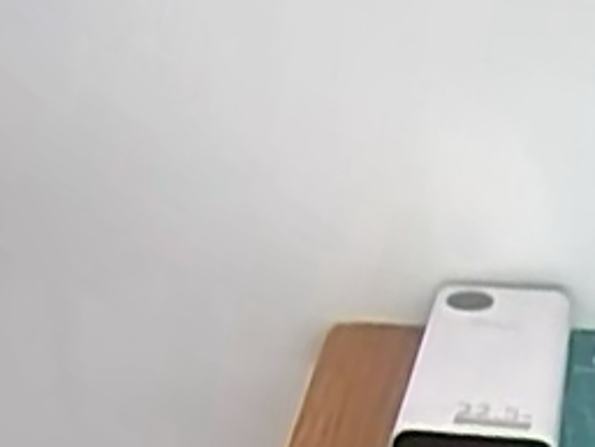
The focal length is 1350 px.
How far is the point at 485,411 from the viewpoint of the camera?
0.55 metres

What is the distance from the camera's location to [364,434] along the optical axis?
0.58 metres

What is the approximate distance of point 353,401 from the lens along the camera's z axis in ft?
2.03

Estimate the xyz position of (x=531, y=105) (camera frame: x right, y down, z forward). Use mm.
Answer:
(122, -61, 713)

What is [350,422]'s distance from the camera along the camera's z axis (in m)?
0.60

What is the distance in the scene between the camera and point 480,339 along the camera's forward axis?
0.61 meters

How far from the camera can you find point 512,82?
707mm

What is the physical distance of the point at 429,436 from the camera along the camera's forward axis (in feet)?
1.77

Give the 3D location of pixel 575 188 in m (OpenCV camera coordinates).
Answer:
(0.161, -0.020, 0.786)

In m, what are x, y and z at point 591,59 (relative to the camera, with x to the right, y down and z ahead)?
(0.132, -0.074, 0.616)

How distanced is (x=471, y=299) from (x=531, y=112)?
0.401ft

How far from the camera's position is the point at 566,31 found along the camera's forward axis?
605 millimetres

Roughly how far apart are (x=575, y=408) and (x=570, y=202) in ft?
0.70

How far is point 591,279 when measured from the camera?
89.2cm
